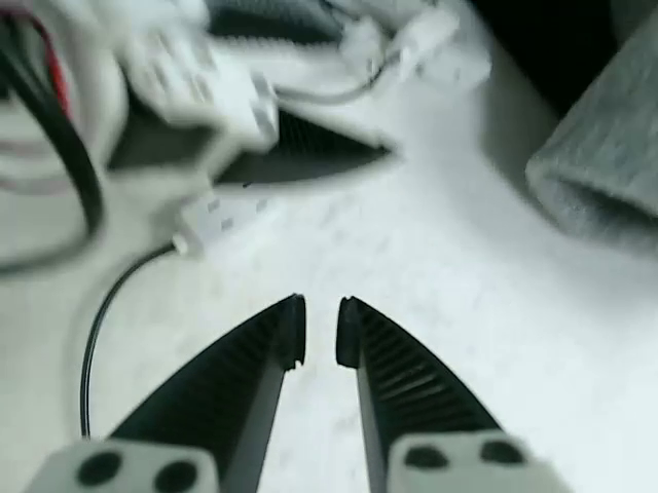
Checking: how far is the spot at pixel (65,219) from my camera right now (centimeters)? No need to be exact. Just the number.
23
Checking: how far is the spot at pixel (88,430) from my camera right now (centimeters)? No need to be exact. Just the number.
20
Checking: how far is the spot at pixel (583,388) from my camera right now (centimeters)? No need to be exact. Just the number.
33
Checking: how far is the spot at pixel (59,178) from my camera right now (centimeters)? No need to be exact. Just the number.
23
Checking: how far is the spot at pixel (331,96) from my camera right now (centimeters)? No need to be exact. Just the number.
33
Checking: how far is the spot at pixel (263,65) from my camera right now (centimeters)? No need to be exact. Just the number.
31
